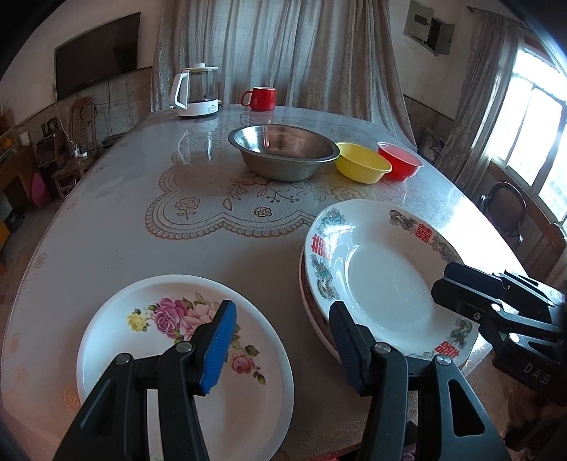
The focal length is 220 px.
- Say how much deeper the red mug @ (259, 98) sits than the steel basin @ (284, 151).
- 258 millimetres
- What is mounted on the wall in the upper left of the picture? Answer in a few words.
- A dark flat screen
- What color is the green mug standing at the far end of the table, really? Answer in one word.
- Red
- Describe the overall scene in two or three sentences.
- A table with a lacy printed cover holds an assortment of plates, bowls and other kitchenware in a lived-in room. Black gripper fingers reach in from the bottom and right edges. Long curtains hang at the back, and daylight comes in through a window on the right.
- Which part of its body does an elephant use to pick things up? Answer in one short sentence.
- An elephant picks things up with its trunk.
- Check: the dragon-patterned plate @ (383, 280) nearer than 300 millimetres to camera? (Y/N)
- Y
- Which has the larger depth value, the red plastic bowl @ (399, 160) or the rose-printed plate @ (257, 407)?
- the red plastic bowl
- If I'm looking through this camera, how far away is the point @ (106, 227)?
- 208 millimetres
